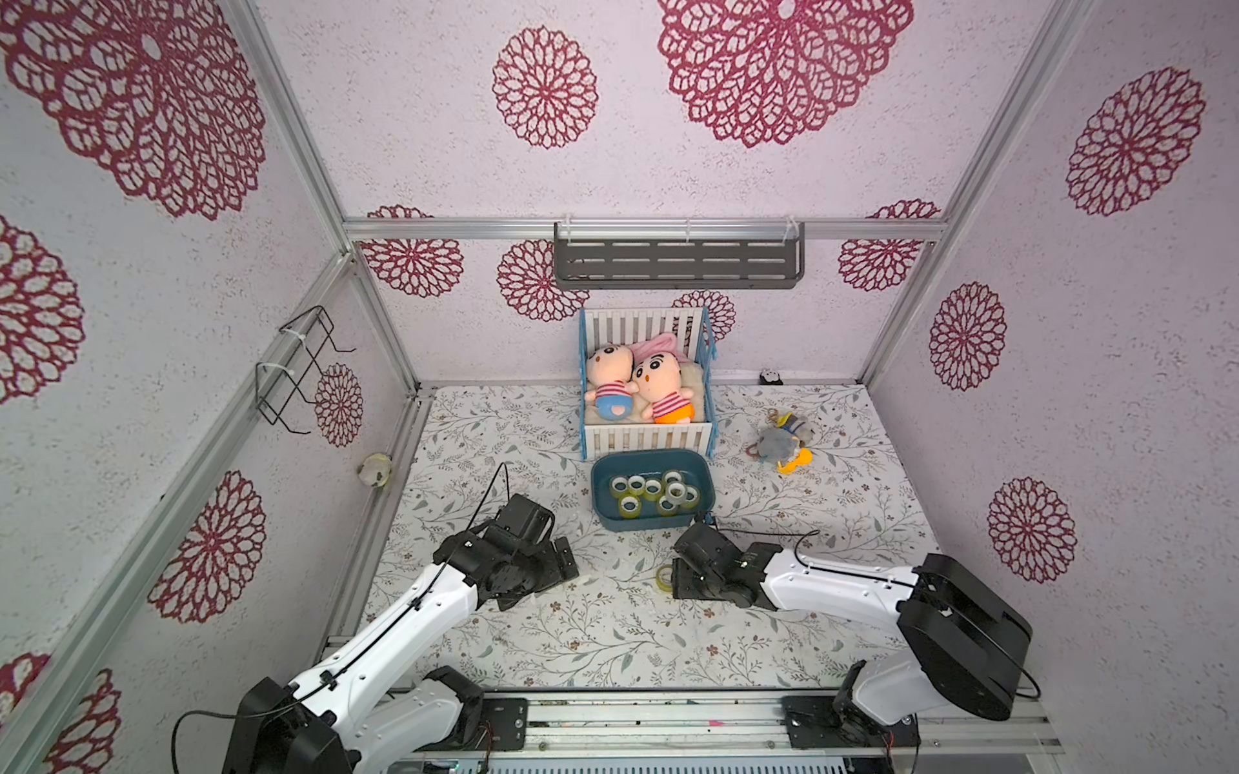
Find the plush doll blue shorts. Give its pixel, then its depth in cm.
(610, 372), 108.2 cm
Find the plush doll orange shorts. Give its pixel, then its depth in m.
(657, 380), 1.042 m
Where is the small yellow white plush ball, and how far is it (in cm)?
(376, 468), 104.7 cm
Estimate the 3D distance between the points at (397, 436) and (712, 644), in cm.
88.2
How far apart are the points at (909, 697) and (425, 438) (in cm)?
102.7
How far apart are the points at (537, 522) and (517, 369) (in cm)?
68.2
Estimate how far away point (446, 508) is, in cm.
101.1
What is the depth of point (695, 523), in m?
0.723
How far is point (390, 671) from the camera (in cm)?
46.3
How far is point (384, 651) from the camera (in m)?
0.459
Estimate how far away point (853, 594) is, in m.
0.516
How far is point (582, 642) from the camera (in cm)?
84.0
